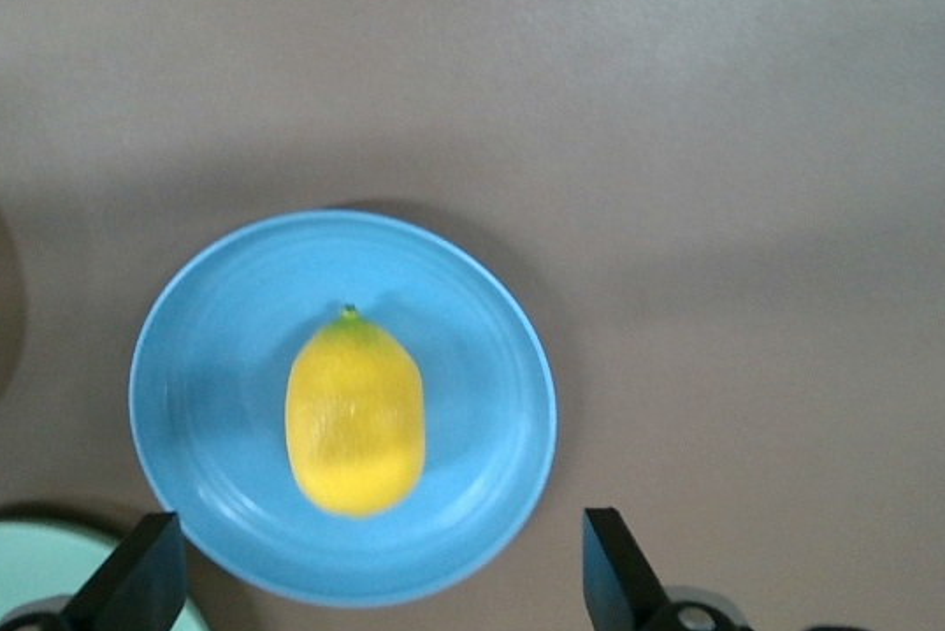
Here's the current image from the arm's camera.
[request] To centre the blue plate near (216, 377) in the frame, would a right or left pan of the camera help?
[reply] left
[request] With the camera turning leftward, would whatever is at the centre of the current view leave the shot later or earlier than the blue plate near (216, 377)?
[reply] earlier
